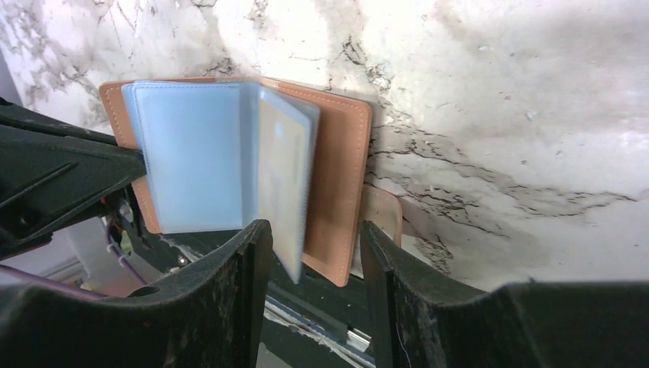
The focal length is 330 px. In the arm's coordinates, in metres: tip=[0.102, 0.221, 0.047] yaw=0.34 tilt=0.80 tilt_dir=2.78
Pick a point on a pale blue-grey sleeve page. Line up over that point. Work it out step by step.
Pale blue-grey sleeve page: at (185, 114)
Where the gripper would land: (347, 207)
Gap right in the picture ≈ -0.086 m
Gap up in the picture ≈ 0.043 m
Picture right, in the arm's axes = (cos(yaw), sin(yaw)) = (cos(0.34), sin(0.34)) = (0.943, 0.333)
Picture up, in the arm's axes = (-sin(yaw), cos(yaw)) = (-0.333, 0.943)
Move = gap right × picture right + gap up × picture up = -0.086 × (0.943, 0.333) + 0.043 × (-0.333, 0.943) = (-0.095, 0.012) m
Target = tip + move = (0.102, 0.221) + (-0.095, 0.012) = (0.007, 0.233) m
Distance to move = √((-0.095)² + 0.012²) = 0.096 m
Lined up already (within 0.02 m)? 0.096 ≥ 0.02, so no
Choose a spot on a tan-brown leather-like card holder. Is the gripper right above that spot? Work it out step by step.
Tan-brown leather-like card holder: at (345, 113)
Where the gripper would land: (347, 207)
Gap right in the picture ≈ -0.002 m
Gap up in the picture ≈ 0.047 m
Picture right, in the arm's axes = (cos(yaw), sin(yaw)) = (cos(0.34), sin(0.34)) = (0.943, 0.333)
Picture up, in the arm's axes = (-sin(yaw), cos(yaw)) = (-0.333, 0.943)
Move = gap right × picture right + gap up × picture up = -0.002 × (0.943, 0.333) + 0.047 × (-0.333, 0.943) = (-0.018, 0.044) m
Target = tip + move = (0.102, 0.221) + (-0.018, 0.044) = (0.084, 0.265) m
Distance to move = √((-0.018)² + 0.044²) = 0.048 m
Lined up (within 0.02 m)? 0.048 ≥ 0.02, so no
